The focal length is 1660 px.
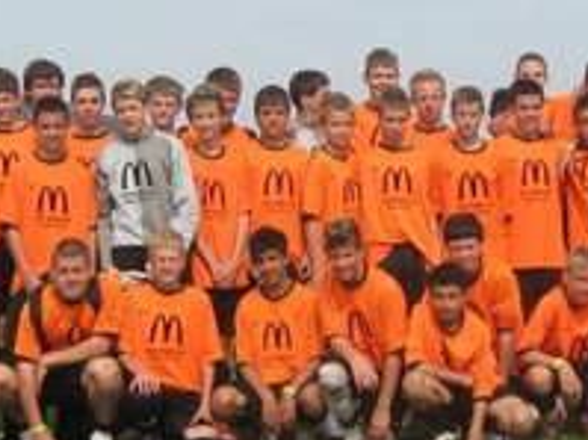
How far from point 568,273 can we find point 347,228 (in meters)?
1.15

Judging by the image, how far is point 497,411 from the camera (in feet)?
25.4

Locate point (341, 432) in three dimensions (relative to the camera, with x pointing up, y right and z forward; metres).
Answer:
(-1.04, 0.23, 8.09)

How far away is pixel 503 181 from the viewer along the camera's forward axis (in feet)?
29.3

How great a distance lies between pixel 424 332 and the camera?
309 inches

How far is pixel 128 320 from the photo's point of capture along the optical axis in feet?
26.4

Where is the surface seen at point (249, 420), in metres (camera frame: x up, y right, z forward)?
(-0.99, -0.22, 8.16)

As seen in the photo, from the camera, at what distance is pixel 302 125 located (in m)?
9.83

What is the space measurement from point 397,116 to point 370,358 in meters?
1.37

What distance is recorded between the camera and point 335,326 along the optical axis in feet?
26.3

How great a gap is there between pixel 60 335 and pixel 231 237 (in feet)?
4.17

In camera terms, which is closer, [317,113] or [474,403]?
[474,403]

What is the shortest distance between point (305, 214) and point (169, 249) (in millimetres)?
1043

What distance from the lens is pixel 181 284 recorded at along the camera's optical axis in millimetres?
8200

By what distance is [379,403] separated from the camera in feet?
25.6

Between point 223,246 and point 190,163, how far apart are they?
0.47m

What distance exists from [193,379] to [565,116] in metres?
3.60

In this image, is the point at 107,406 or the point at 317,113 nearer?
the point at 107,406

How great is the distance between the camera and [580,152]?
902 centimetres

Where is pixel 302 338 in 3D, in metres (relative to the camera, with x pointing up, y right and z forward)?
(-0.58, 0.04, 8.11)
